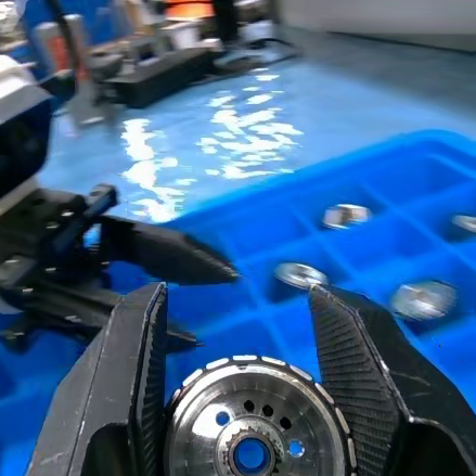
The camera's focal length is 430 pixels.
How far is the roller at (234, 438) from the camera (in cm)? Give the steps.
Actual span ≈ 3.4 cm
Edge pixels: (165, 438), (350, 438)
Span in the image = 350 − 165 = 185 px
Distance from the camera = focal length × actual span / span in the image = 430 × 3.4 / 185 = 7.9 cm
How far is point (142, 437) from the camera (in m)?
0.064
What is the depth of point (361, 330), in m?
0.078
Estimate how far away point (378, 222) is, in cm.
26.1
